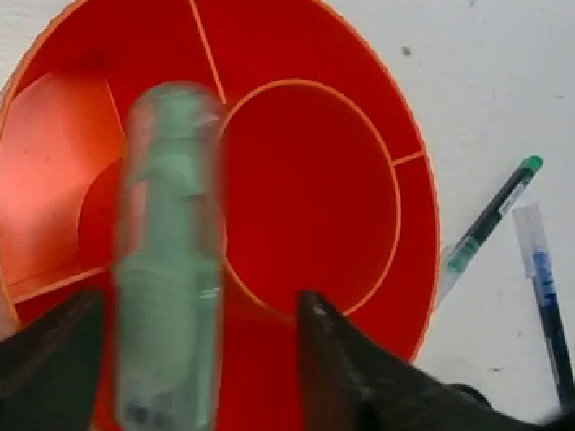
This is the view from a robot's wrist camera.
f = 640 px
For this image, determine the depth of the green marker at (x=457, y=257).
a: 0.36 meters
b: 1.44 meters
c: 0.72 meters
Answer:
a
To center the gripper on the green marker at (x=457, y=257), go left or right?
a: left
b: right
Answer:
b
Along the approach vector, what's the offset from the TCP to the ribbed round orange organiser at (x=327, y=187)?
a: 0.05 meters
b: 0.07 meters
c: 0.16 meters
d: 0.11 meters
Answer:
a
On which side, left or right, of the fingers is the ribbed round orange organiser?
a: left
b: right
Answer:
b
